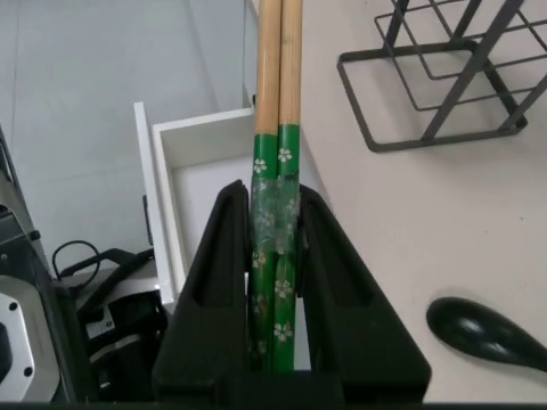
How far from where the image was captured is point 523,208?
32.2 cm

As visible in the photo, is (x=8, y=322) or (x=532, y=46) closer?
(x=8, y=322)

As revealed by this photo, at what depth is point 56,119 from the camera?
1256 mm

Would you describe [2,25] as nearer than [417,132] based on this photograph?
No

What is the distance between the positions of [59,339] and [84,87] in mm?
1225

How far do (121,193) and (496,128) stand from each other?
1.051m

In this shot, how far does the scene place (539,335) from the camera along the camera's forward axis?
27.9cm

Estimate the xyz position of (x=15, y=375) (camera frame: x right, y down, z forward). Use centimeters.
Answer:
(-21.1, 14.0, 28.6)

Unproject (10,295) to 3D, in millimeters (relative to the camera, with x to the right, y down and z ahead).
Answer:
(-232, 80, 309)

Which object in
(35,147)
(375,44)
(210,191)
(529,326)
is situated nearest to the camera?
(529,326)

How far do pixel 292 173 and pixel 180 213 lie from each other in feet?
2.148

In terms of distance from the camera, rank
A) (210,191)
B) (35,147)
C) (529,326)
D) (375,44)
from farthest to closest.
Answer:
(35,147), (210,191), (375,44), (529,326)

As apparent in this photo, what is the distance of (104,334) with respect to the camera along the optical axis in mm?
791

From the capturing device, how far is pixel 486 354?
0.825 ft

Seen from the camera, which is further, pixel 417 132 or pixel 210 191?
pixel 210 191

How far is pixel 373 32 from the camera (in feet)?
1.305

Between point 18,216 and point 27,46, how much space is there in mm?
1418

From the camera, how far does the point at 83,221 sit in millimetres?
1107

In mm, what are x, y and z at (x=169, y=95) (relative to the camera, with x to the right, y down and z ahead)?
(-371, -389, 1292)

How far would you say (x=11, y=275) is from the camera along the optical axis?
334 millimetres

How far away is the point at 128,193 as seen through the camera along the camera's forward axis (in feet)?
3.761

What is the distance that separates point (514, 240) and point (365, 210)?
11.8 centimetres

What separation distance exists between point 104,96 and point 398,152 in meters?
1.247
